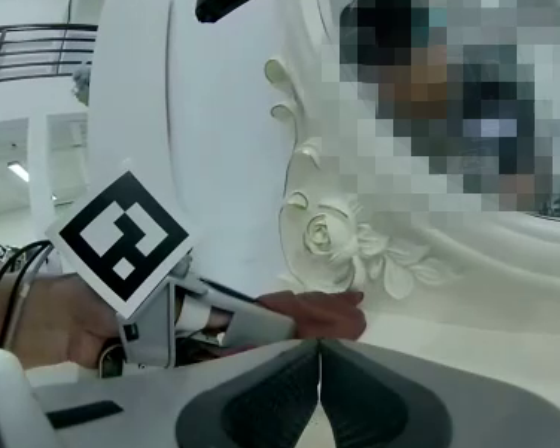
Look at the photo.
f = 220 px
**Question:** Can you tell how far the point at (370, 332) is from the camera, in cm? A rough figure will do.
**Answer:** It's 21 cm away.

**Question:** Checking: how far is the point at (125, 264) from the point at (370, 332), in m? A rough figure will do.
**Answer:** Estimated: 0.22 m.

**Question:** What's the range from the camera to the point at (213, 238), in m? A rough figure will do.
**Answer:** 0.56 m or so.

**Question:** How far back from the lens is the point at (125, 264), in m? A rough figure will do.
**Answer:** The depth is 0.11 m.

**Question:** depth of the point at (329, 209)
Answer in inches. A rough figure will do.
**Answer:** The point at (329, 209) sits about 9 in away.

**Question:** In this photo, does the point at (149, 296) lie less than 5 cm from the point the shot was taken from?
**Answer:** No

